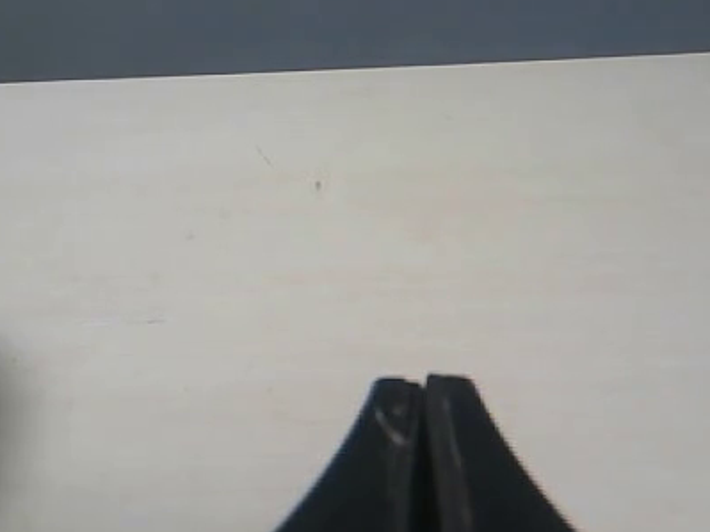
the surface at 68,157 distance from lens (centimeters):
55
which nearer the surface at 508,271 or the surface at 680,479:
surface at 680,479
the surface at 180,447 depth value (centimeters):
35
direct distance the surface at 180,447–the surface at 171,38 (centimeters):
64
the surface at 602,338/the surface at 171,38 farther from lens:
surface at 171,38
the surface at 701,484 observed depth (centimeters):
31
